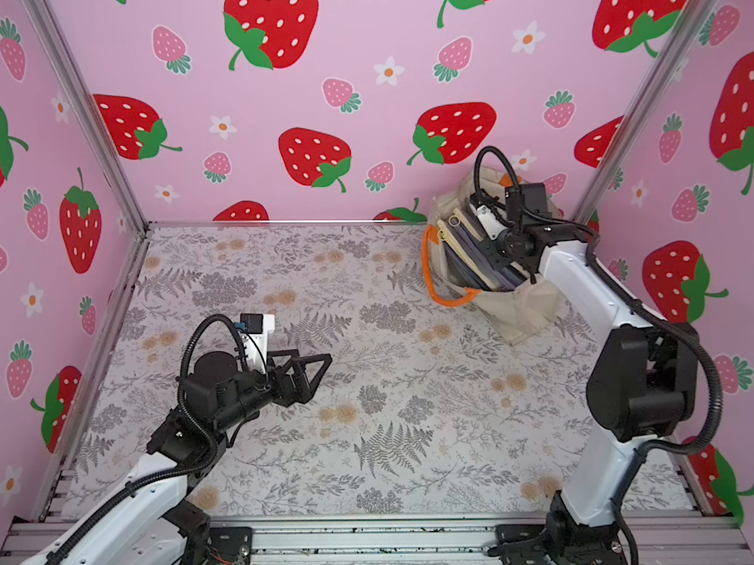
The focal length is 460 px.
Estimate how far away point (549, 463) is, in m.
0.848
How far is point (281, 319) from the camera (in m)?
1.051
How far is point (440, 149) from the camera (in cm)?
110.0
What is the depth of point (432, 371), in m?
0.967
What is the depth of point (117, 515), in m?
0.496
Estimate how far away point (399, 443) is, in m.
0.872
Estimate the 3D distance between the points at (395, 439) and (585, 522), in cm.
33.3
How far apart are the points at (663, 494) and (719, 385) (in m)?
0.544
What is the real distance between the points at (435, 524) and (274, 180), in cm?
83.9
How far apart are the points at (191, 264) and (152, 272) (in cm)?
9.5
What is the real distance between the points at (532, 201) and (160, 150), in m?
0.839
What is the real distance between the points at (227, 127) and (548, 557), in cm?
103.7
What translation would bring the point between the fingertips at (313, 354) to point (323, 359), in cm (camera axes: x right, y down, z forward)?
1.8, -0.2, -5.1
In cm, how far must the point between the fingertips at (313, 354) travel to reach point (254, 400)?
13.7
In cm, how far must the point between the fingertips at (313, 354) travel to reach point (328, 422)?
20.3
